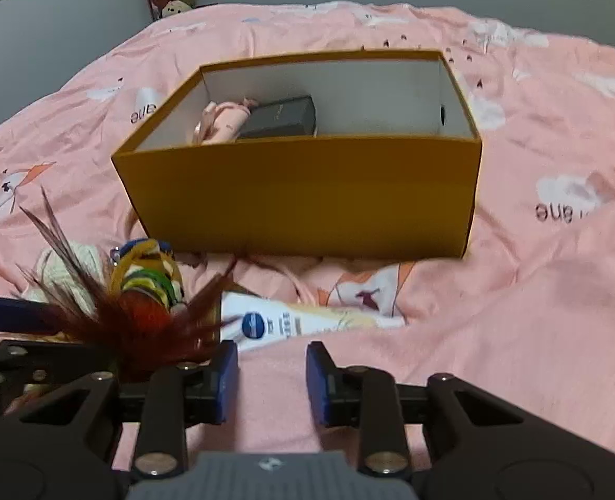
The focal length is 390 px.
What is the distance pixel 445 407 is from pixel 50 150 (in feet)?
2.00

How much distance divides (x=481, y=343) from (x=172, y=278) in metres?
0.22

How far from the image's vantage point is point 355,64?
1.356ft

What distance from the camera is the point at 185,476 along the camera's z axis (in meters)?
0.05

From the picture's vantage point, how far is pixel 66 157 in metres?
0.46

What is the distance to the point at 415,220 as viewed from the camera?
11.60 inches

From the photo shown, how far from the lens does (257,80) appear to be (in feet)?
1.47

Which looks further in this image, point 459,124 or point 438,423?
point 459,124

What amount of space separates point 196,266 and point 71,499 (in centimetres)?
31.4

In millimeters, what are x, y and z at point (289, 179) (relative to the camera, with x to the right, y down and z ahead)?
(-13, -52, 289)

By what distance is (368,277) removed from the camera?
1.004 ft

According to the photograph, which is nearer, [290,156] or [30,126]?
[290,156]

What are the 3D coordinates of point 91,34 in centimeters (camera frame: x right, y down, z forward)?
(-102.3, -106.4, 147.9)

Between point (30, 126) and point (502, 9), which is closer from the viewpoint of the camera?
point (30, 126)

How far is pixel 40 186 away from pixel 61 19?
4.868ft

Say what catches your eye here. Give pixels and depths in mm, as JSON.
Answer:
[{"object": "pink patterned duvet", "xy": [567, 298], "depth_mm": 167}, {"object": "open orange box", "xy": [305, 198], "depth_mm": 299}, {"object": "white tube", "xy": [300, 321], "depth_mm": 233}]

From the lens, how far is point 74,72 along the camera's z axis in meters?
1.44

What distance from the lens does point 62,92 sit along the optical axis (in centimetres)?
65.3
